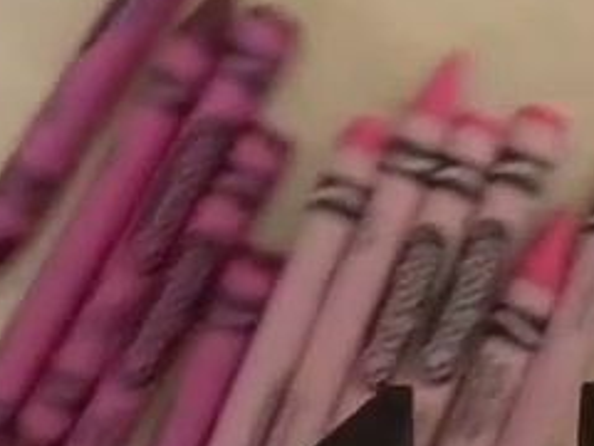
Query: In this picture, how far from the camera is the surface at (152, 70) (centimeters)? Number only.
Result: 14.1
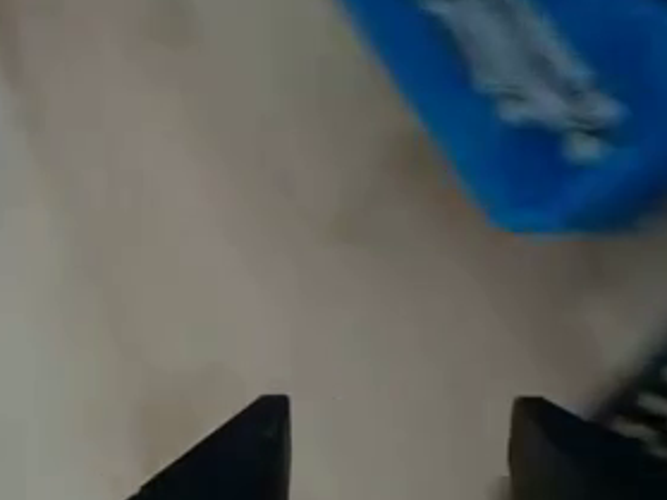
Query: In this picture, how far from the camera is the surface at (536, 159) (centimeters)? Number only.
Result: 20.8
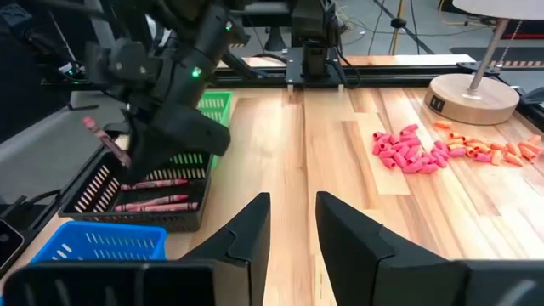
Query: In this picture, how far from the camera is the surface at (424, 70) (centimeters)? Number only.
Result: 60.4
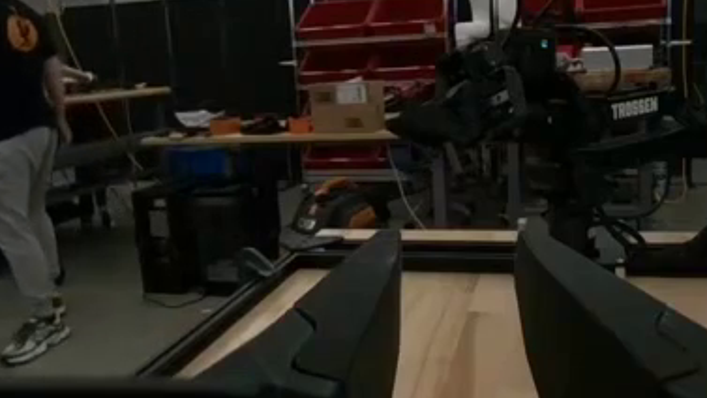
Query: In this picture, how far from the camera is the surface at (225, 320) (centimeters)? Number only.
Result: 67.2
